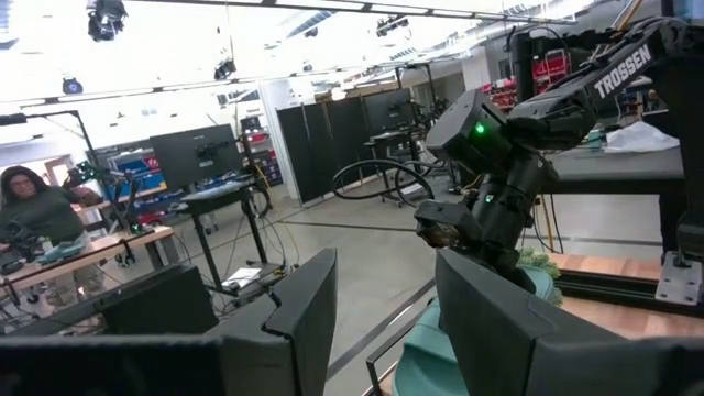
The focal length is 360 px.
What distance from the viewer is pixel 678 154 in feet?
2.754

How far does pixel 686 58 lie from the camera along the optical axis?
398 mm

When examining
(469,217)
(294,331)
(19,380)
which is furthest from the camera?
(469,217)

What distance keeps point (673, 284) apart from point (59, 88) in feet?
17.511

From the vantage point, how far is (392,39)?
5.295 metres

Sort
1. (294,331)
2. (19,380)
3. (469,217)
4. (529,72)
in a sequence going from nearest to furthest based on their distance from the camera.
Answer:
(19,380)
(294,331)
(469,217)
(529,72)

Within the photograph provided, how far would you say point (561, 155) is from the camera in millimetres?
1129

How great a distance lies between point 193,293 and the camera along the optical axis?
2.585 meters

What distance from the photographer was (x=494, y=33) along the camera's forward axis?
17.075ft

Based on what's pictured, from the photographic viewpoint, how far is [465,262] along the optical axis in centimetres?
9.4

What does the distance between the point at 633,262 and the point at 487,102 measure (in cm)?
60.2

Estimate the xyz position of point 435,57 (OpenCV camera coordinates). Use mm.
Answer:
(1206, -2167, 5360)

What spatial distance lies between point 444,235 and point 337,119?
5305 mm

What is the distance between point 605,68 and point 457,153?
7.44 inches

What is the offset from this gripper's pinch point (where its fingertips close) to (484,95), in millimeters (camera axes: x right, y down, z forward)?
(127, -131, 267)

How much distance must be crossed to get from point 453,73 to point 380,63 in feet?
3.831

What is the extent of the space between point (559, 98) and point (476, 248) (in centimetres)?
17.8

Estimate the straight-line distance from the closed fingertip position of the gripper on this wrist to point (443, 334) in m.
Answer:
0.291

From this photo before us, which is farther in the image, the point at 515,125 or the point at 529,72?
the point at 529,72

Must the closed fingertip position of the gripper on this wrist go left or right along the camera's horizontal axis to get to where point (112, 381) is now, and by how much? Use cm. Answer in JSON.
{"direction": "left", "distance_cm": 3.5}

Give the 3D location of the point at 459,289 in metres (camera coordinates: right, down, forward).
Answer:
(0.025, 0.022, 0.086)

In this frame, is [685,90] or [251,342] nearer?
[251,342]

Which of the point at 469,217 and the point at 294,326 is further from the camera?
the point at 469,217

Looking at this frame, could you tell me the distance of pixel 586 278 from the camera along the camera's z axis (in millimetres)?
711

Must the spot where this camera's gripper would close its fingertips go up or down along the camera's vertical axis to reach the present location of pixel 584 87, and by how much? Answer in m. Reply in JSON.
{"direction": "up", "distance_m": 0.136}

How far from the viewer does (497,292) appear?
0.247 ft

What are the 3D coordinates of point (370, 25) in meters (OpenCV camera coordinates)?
(0.222, -2.590, 5.237)
